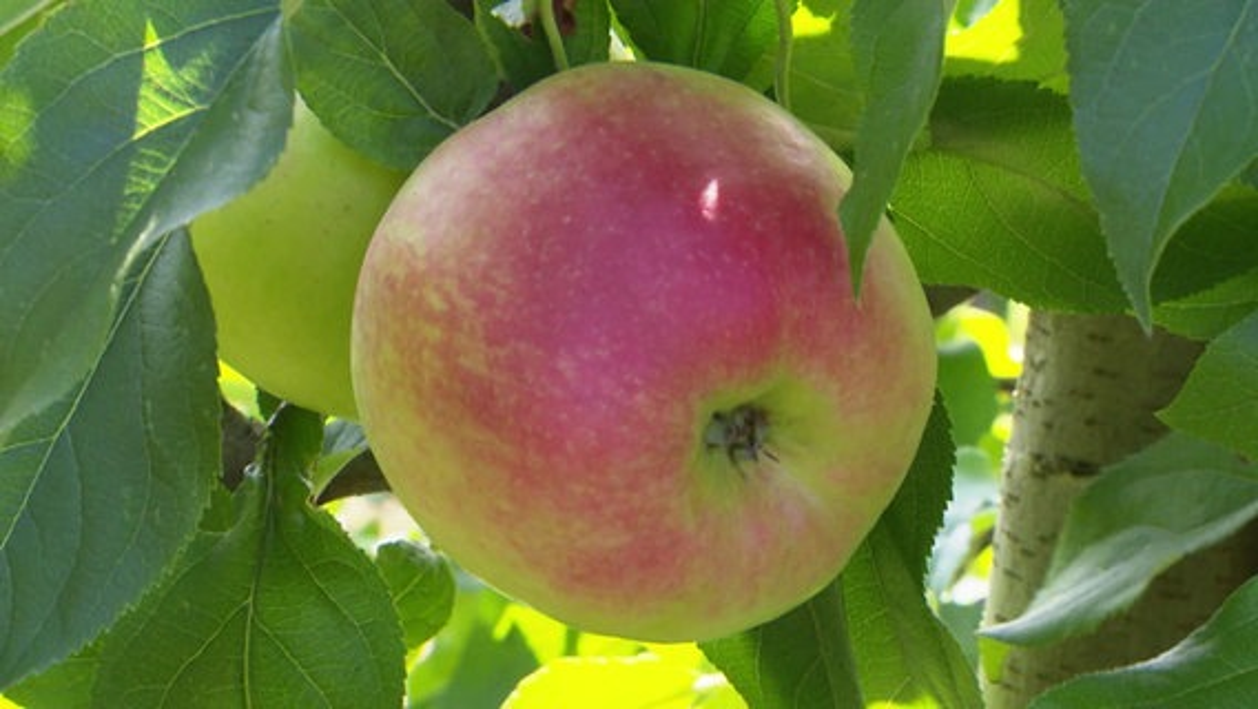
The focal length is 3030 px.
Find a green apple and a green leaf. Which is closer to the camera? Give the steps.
Green apple: pixel (641, 353), depth ≈ 39.5 cm
Green leaf: pixel (1004, 200), depth ≈ 46.3 cm
Depths: 39.5 < 46.3
Closer to the camera: green apple
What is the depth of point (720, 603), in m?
0.41
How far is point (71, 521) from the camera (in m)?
0.43
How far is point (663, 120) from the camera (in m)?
0.41
